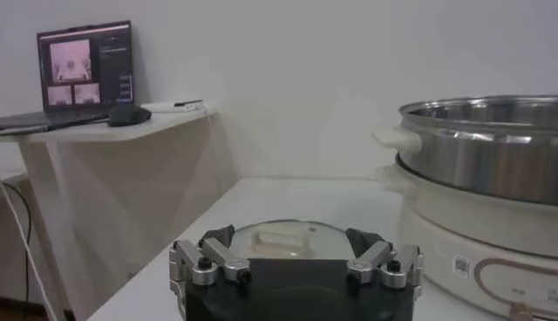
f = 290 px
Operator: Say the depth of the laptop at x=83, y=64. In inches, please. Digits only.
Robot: 34.7
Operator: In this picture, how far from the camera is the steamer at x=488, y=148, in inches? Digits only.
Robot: 11.2
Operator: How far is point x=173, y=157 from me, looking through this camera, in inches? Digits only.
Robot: 35.8
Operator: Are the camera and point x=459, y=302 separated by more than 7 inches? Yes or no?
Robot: yes
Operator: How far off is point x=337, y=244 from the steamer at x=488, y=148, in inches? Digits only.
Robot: 10.9
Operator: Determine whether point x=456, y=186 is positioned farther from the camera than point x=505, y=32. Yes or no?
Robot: no
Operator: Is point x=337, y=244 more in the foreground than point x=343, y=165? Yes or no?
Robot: yes
